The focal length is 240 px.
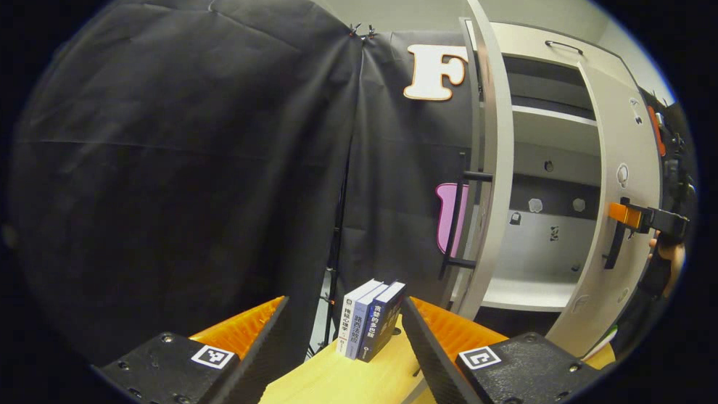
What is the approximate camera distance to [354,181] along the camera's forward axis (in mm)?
765

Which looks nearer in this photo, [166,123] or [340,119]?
[166,123]

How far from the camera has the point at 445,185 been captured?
69.9 cm

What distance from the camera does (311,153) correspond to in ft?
2.015

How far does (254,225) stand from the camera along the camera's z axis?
488mm

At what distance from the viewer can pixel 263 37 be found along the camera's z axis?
36.5 cm

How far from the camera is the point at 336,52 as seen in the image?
0.618 m

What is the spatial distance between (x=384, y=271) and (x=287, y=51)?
2.744ft

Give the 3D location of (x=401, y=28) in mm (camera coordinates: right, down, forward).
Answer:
(197, -856, 730)

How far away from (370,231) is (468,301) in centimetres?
62.0

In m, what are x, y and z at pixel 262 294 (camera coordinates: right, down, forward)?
(-0.262, 0.289, 0.548)

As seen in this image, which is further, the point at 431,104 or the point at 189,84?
the point at 431,104

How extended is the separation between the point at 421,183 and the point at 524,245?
401 mm

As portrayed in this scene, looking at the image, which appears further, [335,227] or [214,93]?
[335,227]

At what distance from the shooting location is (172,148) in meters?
0.288

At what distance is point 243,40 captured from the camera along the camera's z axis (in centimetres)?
32.6

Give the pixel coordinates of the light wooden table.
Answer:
(335,400)

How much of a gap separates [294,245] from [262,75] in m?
0.511
